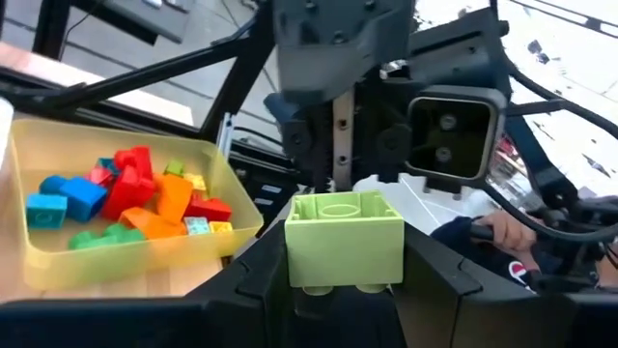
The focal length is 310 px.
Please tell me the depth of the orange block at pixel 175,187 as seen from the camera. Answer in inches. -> 16.3 inches
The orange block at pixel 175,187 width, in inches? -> 1.5 inches
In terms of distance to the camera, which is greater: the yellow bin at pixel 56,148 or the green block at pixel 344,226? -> the yellow bin
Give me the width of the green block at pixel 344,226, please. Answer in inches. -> 1.3 inches
